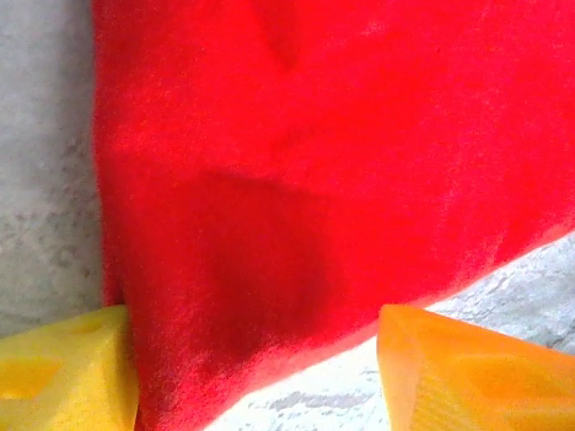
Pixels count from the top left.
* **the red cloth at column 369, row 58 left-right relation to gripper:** right
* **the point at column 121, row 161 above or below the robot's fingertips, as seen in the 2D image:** above
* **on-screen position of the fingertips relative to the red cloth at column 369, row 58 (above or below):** below
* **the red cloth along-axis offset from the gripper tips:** 3.1 cm
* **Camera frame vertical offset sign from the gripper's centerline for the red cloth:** up
